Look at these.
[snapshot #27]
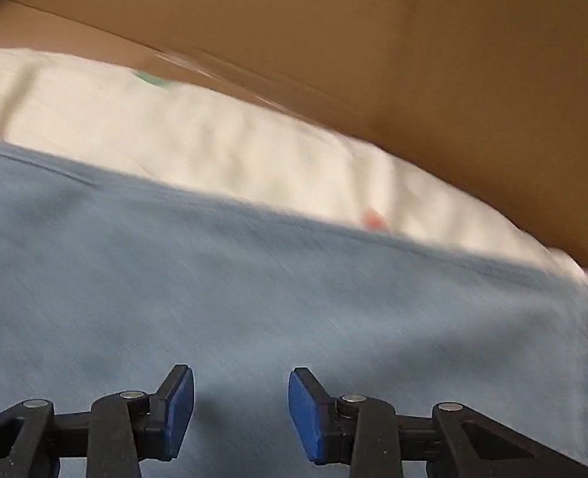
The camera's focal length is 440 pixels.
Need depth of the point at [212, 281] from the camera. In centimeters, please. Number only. 22.0
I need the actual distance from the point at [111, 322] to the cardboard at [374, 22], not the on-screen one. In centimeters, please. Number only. 23.9
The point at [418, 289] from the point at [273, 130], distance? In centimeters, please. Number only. 14.2
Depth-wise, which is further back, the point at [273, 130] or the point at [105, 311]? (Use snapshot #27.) point at [273, 130]
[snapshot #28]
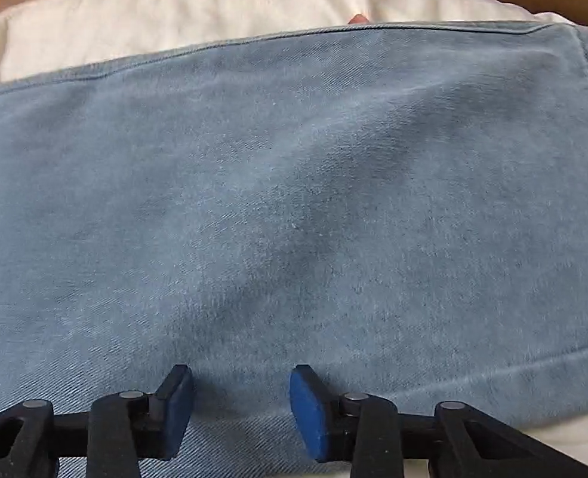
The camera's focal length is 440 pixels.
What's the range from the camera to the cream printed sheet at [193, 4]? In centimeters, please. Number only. 23.7
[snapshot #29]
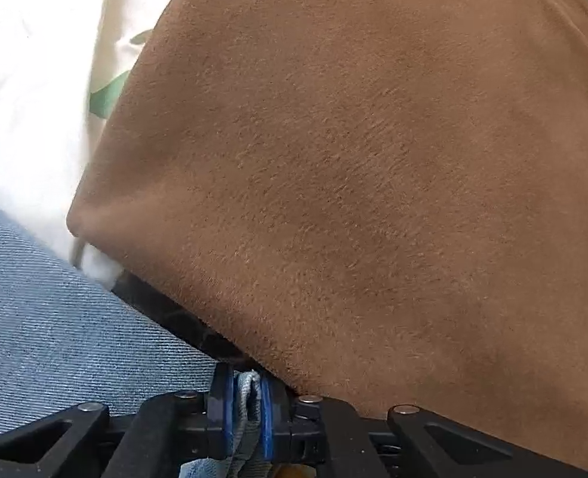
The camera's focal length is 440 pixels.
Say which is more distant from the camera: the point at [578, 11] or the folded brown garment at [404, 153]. point at [578, 11]
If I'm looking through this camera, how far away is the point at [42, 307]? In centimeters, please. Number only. 15.0
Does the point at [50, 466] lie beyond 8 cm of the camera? no
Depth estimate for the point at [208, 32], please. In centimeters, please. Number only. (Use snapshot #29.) 14.7
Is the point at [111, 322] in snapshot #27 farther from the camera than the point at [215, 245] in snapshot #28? yes
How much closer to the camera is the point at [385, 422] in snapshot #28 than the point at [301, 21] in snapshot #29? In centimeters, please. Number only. 6.5
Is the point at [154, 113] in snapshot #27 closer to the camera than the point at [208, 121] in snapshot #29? no
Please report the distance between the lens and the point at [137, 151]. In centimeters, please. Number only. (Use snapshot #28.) 18.7
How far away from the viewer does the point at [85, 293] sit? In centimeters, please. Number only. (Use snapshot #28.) 15.7
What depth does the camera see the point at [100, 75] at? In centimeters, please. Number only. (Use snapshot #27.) 31.1
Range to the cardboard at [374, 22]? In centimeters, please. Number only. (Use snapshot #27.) 26.1
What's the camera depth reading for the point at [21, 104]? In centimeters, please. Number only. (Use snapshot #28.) 18.7
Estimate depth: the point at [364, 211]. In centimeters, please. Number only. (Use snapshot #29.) 13.8
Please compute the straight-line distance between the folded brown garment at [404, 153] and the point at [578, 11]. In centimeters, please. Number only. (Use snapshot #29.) 18.1
